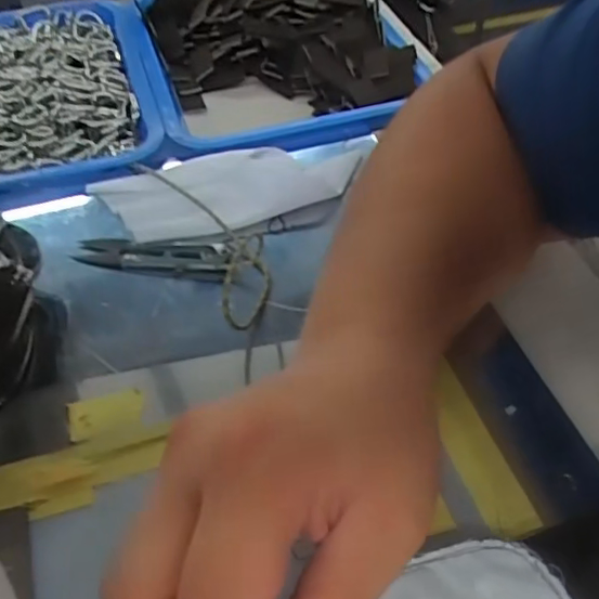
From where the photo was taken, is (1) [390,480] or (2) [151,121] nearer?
(1) [390,480]

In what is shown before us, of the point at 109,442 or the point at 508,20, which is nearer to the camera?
the point at 109,442

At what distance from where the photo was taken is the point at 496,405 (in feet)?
1.023

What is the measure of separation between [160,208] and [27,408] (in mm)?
166

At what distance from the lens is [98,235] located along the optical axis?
0.415 meters

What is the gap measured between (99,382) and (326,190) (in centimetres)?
20.4

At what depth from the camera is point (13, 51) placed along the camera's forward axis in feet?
1.865

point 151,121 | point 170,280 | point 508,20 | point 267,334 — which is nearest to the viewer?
point 267,334

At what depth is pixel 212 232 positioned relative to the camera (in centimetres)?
40.8

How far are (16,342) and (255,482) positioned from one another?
0.235m

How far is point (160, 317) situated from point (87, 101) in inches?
9.90

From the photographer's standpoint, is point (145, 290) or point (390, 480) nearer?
point (390, 480)

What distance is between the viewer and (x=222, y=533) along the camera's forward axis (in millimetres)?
144

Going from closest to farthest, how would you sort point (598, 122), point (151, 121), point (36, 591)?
point (36, 591) → point (598, 122) → point (151, 121)

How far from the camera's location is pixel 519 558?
228mm

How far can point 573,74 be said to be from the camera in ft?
0.998

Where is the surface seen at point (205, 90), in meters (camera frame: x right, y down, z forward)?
(-0.083, -0.181, 0.570)

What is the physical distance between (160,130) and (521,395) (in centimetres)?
33.8

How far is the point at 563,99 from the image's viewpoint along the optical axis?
0.307 metres

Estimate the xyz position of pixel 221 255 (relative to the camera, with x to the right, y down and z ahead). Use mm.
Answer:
(-49, -26, 389)

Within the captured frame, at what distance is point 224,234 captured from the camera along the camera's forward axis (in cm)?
40.9

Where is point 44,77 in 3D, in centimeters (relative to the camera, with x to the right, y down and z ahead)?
(-21.2, -18.0, 54.1)
